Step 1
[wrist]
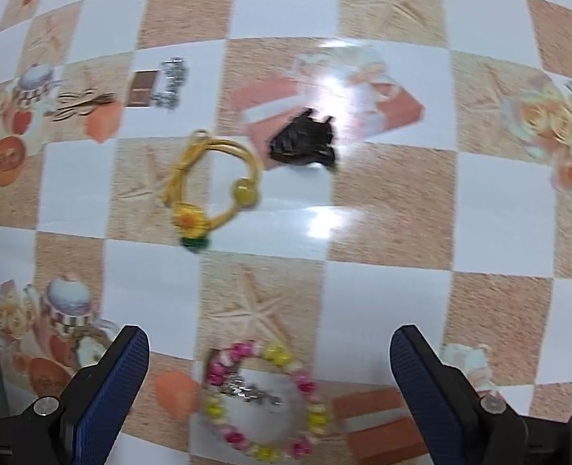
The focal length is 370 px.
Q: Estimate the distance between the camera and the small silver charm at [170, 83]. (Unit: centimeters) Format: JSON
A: {"result_cm": 20.2}
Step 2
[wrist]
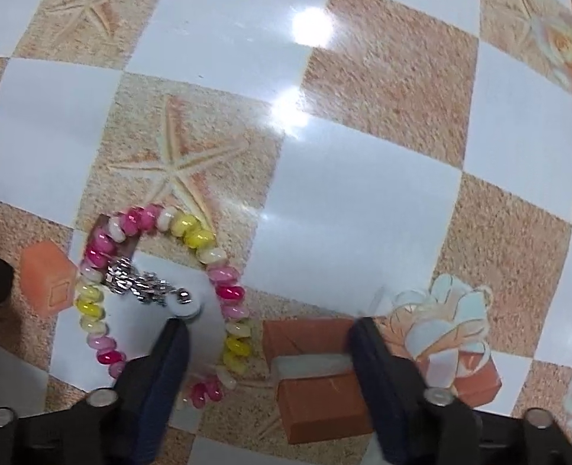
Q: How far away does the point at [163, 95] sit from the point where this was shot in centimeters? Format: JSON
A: {"result_cm": 12.0}
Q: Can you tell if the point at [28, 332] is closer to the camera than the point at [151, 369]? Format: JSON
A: {"result": false}
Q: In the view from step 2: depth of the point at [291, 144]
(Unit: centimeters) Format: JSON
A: {"result_cm": 12.3}
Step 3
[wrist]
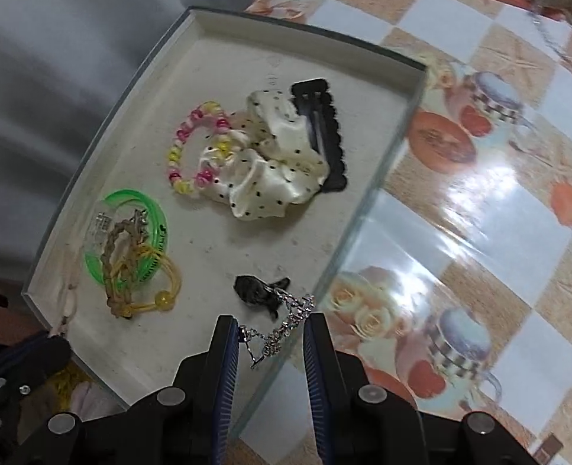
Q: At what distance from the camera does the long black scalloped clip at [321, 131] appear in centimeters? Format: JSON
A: {"result_cm": 24.0}
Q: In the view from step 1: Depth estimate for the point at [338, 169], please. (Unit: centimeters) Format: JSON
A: {"result_cm": 18.6}
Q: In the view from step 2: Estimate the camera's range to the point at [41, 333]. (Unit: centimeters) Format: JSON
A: {"result_cm": 11.6}
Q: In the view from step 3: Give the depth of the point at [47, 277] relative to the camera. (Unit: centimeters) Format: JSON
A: {"result_cm": 26.7}
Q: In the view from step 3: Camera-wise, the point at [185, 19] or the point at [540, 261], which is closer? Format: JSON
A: {"result": "point at [540, 261]"}
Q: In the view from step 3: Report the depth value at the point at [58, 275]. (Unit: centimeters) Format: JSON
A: {"result_cm": 27.7}
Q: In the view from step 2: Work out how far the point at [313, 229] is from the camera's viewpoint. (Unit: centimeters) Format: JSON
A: {"result_cm": 12.3}
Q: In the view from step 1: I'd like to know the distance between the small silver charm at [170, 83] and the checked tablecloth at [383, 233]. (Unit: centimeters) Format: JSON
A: {"result_cm": 15.3}
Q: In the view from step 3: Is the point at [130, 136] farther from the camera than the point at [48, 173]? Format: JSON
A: {"result": false}
